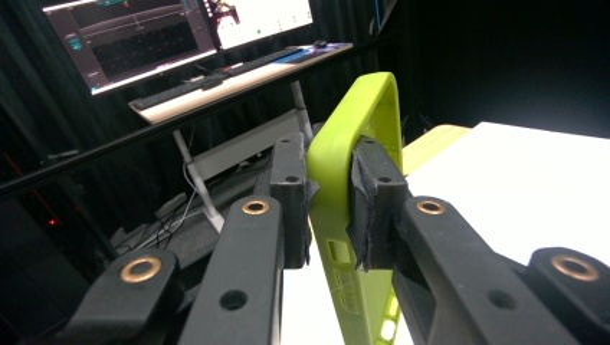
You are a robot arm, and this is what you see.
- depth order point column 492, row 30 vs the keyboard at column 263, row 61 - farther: the keyboard at column 263, row 61
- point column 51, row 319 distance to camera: 4.0 feet
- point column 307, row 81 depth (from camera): 7.9 feet
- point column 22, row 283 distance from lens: 3.7 feet
